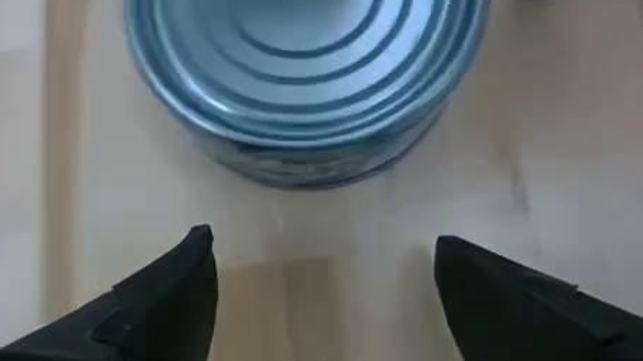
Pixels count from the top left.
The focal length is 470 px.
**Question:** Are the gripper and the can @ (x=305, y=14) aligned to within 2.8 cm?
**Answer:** nope

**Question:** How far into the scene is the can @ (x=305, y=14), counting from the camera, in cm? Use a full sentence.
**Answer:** The camera is separated from the can @ (x=305, y=14) by 9.5 cm.

